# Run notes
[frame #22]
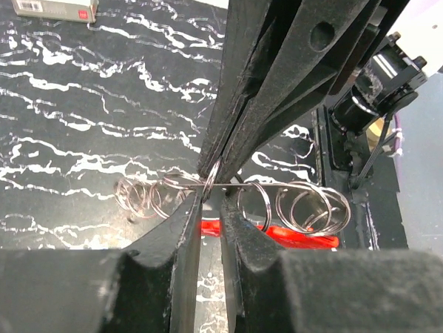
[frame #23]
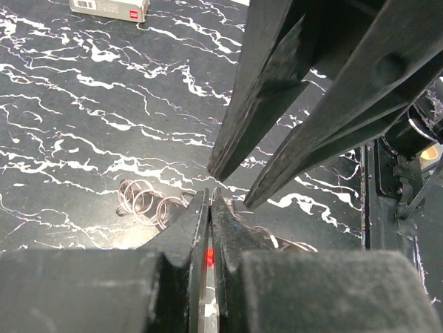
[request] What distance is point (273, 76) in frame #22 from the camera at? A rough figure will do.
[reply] 4 inches
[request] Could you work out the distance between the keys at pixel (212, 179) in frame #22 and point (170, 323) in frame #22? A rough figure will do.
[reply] 3 inches
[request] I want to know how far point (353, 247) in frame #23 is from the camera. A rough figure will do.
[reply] 14 inches
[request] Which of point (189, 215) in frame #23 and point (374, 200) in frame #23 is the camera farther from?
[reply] point (374, 200) in frame #23
